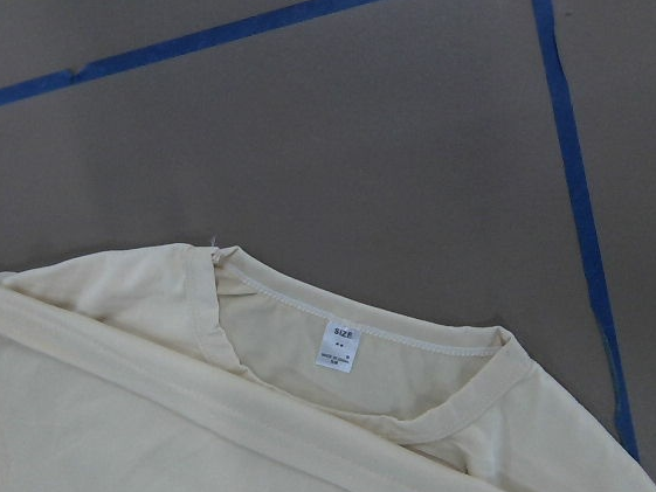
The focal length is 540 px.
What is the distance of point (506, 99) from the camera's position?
288mm

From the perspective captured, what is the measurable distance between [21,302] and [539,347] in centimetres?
29.9

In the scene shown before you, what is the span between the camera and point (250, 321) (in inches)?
12.18

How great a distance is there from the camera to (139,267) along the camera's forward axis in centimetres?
31.3

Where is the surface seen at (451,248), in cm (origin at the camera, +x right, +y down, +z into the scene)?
(6.8, 0.1, 29.7)

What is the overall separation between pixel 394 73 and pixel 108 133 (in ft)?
0.546

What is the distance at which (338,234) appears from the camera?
30.4 centimetres

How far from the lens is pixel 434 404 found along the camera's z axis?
0.305 meters

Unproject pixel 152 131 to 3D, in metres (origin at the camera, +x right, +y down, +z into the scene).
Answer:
(-0.100, -0.066, 0.308)

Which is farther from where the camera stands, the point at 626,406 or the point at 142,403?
the point at 142,403

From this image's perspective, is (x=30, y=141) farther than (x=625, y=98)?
Yes

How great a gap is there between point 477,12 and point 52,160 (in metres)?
0.254

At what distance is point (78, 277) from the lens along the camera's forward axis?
31.7 cm

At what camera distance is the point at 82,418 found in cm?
32.2

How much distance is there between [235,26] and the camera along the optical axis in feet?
0.986

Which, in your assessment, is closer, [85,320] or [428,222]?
[428,222]

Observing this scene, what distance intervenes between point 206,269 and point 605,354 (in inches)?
8.81

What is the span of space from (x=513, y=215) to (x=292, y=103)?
136 mm

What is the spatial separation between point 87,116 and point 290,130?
11.9cm

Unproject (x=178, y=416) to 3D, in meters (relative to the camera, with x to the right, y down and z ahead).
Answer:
(-0.087, 0.100, 0.316)

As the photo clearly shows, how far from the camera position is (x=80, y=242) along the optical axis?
317 millimetres
